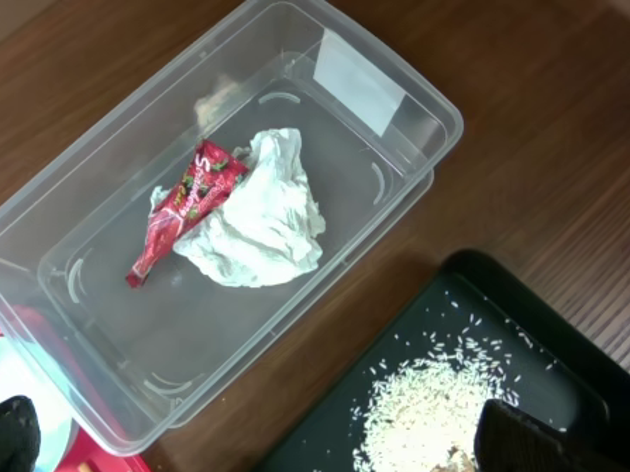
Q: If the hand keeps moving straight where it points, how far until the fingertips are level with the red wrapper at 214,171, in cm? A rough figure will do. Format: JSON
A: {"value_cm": 30}
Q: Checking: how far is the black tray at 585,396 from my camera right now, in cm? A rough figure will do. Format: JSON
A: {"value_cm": 36}
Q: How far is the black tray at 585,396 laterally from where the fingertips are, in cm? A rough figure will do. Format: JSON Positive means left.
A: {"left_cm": -26}
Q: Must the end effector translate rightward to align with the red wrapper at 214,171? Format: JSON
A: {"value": false}
